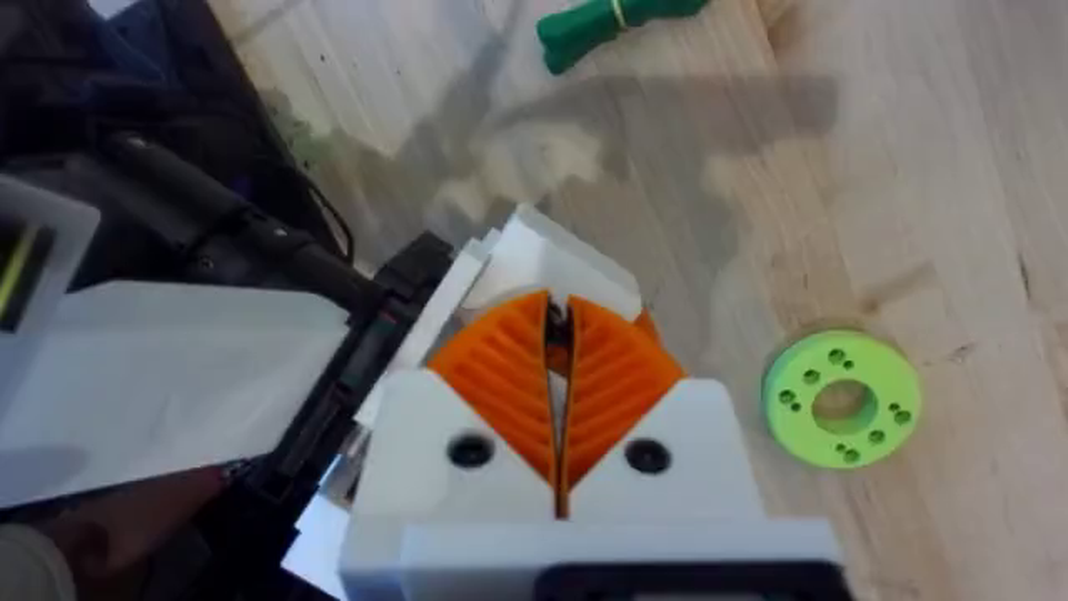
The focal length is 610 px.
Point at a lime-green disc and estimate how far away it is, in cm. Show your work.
Location: (840, 358)
Endpoints: (763, 399), (920, 399)
Apparent size = 920 - 763 = 157 px
True size: about 9.1 cm
Depth = focal length * true size / apparent size = 610 * 9.1 / 157 = 35.4 cm
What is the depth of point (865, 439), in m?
0.380
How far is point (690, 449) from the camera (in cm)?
11.8
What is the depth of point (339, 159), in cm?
38.8
